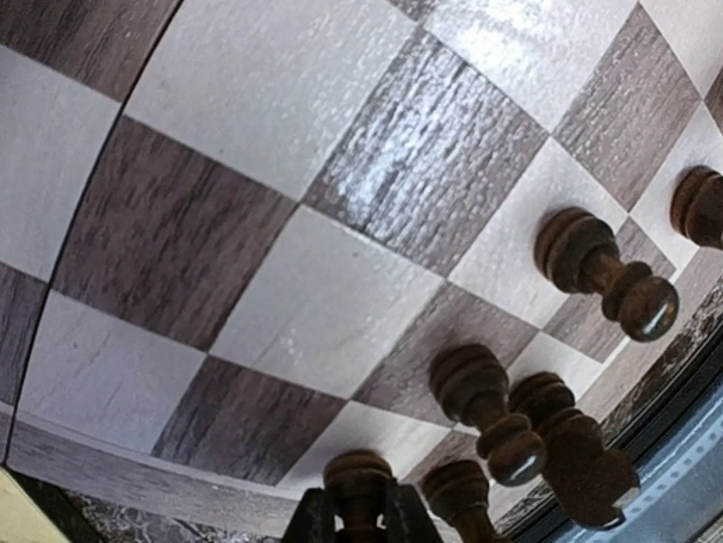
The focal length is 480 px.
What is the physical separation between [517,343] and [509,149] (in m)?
0.043

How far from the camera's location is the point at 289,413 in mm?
90

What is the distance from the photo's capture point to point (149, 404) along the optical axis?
0.263 feet

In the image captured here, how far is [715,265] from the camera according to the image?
0.355 ft

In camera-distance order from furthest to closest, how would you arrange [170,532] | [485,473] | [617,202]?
[170,532]
[485,473]
[617,202]

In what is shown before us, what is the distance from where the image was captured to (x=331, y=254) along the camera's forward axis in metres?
0.074

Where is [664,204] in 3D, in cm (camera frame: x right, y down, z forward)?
(6.6, -1.4, 9.0)

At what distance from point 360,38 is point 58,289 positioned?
58 millimetres

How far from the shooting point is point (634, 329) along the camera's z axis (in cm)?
6.7

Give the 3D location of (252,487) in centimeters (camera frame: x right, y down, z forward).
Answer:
(-2.4, 4.9, 9.9)

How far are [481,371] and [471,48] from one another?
57 millimetres

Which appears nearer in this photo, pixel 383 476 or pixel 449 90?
pixel 449 90

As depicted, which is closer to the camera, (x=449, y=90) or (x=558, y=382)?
(x=449, y=90)

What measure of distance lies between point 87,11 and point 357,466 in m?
0.096

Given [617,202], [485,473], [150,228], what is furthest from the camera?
[485,473]

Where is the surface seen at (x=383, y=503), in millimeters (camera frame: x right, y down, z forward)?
(4, 45, 86)

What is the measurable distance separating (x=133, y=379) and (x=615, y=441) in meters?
0.200

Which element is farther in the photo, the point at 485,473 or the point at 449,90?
the point at 485,473

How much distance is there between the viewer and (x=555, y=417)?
9.5 cm

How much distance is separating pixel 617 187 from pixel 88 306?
0.096m

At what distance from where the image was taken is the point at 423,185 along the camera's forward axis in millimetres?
73

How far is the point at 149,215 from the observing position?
0.063 m

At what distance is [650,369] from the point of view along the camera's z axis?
0.168 metres
